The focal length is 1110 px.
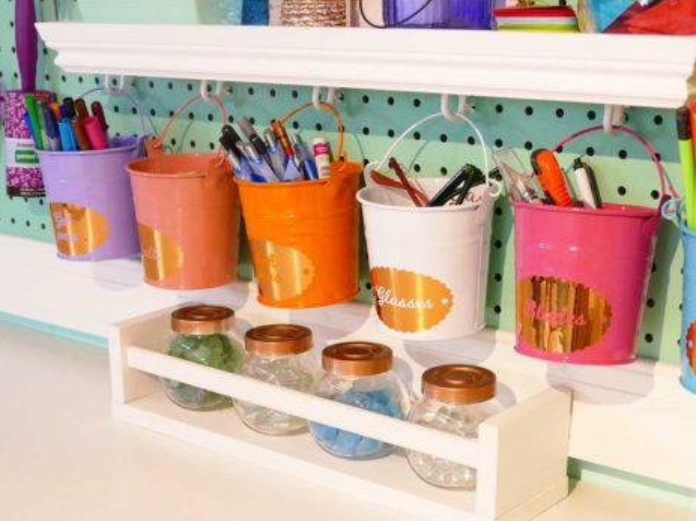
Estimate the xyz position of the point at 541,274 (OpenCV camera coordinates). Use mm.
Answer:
(170, 12, 970)

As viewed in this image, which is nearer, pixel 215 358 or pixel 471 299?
pixel 471 299

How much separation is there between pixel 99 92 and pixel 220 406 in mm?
479

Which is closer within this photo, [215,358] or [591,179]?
[591,179]

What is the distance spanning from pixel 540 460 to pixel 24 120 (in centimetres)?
83

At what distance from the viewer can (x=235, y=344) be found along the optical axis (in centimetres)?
128

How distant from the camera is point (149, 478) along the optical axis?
113cm

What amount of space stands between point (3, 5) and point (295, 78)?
668mm

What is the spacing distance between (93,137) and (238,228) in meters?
0.21

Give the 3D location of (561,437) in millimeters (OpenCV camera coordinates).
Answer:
(206, 171, 1067)

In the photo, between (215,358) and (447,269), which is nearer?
(447,269)

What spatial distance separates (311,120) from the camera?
126cm

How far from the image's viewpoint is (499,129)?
43.7 inches

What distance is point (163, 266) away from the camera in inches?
49.0

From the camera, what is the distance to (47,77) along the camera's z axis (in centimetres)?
154

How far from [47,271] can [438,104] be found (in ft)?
2.33

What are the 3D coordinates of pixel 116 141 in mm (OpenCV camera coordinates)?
(-291, -149, 1409)

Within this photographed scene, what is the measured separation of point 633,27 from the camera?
884 millimetres

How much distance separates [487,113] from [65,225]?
54 cm

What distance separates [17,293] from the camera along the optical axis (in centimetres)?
165

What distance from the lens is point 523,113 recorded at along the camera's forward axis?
3.58 ft
